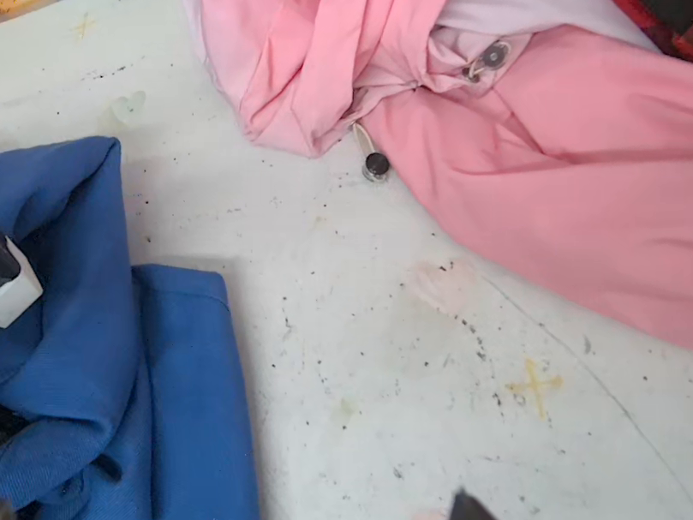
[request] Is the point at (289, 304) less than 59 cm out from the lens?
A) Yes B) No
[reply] A
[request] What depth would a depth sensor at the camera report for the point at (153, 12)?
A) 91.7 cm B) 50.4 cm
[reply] B
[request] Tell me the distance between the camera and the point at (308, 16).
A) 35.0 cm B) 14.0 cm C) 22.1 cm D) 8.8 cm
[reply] A
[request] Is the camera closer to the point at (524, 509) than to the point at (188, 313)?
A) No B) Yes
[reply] B
